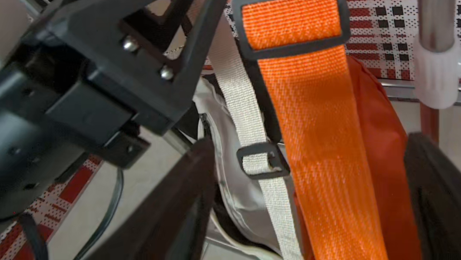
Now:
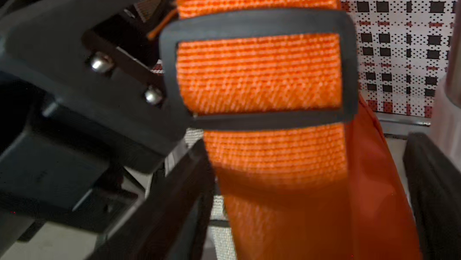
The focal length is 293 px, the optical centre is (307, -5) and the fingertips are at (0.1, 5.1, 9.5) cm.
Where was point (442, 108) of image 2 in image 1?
[417, 52]
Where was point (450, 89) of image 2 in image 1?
[422, 38]
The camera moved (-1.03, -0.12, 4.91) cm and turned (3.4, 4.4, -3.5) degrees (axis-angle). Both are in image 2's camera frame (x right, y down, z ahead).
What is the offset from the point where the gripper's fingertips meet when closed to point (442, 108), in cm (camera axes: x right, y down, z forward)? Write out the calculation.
Same point in image 1: (417, 52)
Lens distortion: small
Corrected for the turn = (417, 52) rotated by (-3.4, -4.4, 3.5) degrees = (389, 75)
Parallax in x = 389 - 442 = -53 px
Pixels from centre = 389 - 307 = 82 px
Depth = (focal length * move right - pixels from centre * move ahead) / parallax = (293 * (-1.03) - 82 * 4.91) / (-53) = (-301.79 - 402.62) / (-53) = -704.41 / (-53) = 13.3 cm
Right of the camera: about 6.2 cm
Down from the camera: about 4.8 cm
Offset = (right, down, depth) - fingertips = (6.2, 4.8, 13.3) - (0.1, 5.1, 9.5) = (6.1, -0.3, 3.8) cm
Between the fingers? no
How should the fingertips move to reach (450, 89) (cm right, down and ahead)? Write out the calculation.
Same point in image 1: (422, 38)
Lens distortion: small
Corrected for the turn = (422, 38) rotated by (-3.4, -4.4, 3.5) degrees = (395, 61)
Parallax in x = 395 - 450 = -55 px
Pixels from centre = 395 - 307 = 88 px
Depth = (focal length * move right - pixels from centre * move ahead) / parallax = (293 * (-1.03) - 88 * 4.91) / (-55) = (-301.79 - 432.08) / (-55) = -733.87 / (-55) = 13.3 cm
Right of the camera: about 6.5 cm
Down from the camera: about 4.0 cm
Offset = (right, down, depth) - fingertips = (6.5, 4.0, 13.3) - (0.1, 5.1, 9.5) = (6.4, -1.1, 3.8) cm
Between the fingers? no
